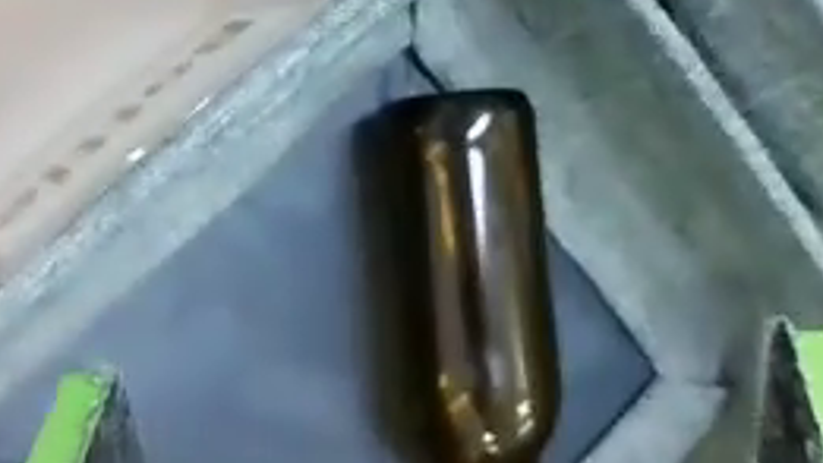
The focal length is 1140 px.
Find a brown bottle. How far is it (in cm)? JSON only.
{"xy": [465, 146], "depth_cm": 34.6}
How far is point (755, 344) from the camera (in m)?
0.398
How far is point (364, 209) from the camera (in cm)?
39.0
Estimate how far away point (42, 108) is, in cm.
37.5
